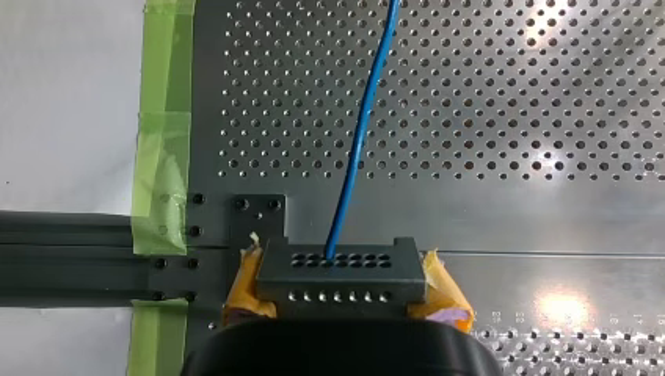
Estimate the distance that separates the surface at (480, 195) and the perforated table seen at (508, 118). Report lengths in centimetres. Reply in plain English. About 7.8 cm, straight-line.
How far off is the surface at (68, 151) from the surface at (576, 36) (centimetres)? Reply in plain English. roughly 49.6 cm
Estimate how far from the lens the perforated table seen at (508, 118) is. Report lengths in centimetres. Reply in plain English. The perforated table seen at (508, 118) sits about 44.0 cm away.
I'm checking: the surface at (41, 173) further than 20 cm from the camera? yes
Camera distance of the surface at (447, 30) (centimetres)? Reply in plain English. About 45.6 cm.
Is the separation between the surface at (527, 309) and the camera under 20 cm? no
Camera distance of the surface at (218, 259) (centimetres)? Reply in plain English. 43.3 cm.
